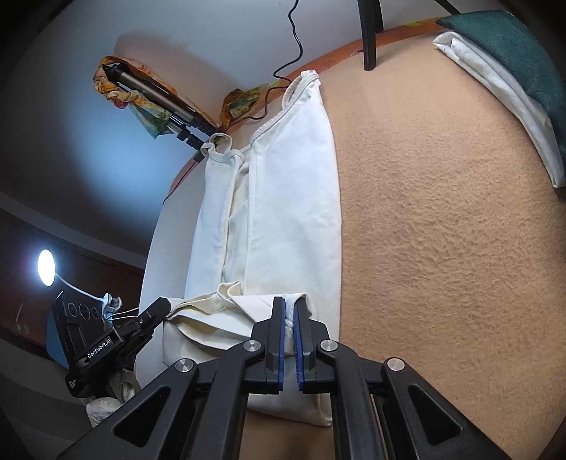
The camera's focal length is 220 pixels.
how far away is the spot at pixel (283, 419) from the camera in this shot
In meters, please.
The spot at pixel (283, 419) sits 0.117 meters from the camera.
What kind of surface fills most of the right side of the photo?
a tan, textured fabric surface
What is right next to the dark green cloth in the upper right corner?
a folded white cloth
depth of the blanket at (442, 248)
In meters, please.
From the look of it, the blanket at (442, 248) is 0.094 meters from the camera.
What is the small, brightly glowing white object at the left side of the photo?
a lamp or light
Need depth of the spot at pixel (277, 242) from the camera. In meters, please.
Relative to the camera, the spot at pixel (277, 242) sits at a depth of 0.166 meters.
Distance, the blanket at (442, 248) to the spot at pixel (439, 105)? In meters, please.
A straight line from the blanket at (442, 248) to the spot at pixel (439, 105) would be 0.119 meters long.
